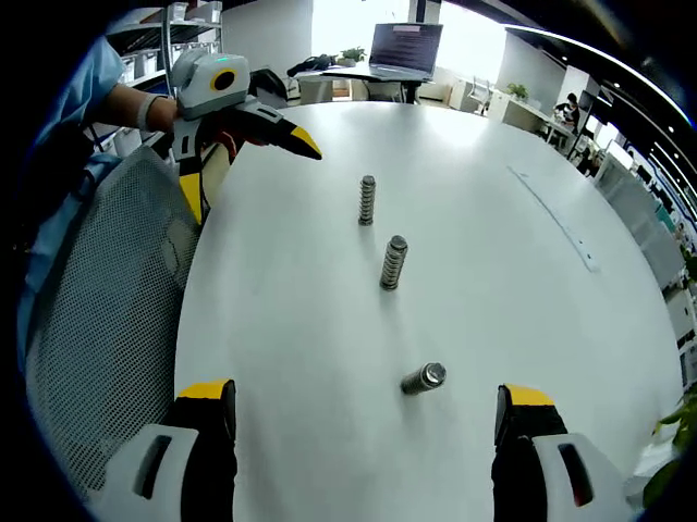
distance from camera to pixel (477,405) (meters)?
Roughly 0.15 m from the viewpoint.
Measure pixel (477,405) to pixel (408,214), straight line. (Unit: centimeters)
roughly 22 cm
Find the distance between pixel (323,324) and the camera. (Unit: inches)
Its depth is about 7 in.
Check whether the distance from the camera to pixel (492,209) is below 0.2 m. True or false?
False.
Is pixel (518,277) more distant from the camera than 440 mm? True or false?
False.
